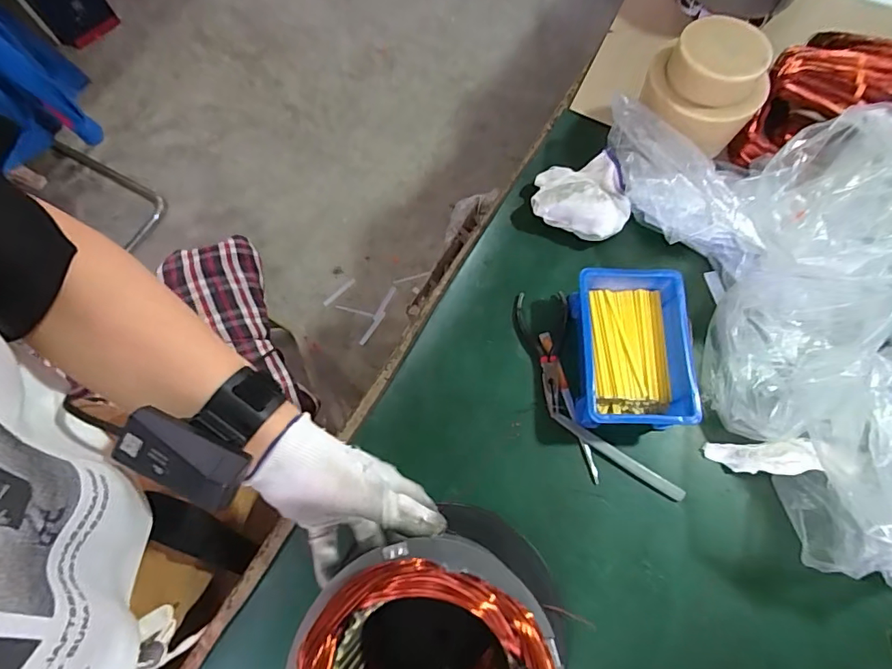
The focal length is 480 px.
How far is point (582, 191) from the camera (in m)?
0.497
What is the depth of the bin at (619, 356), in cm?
45.7
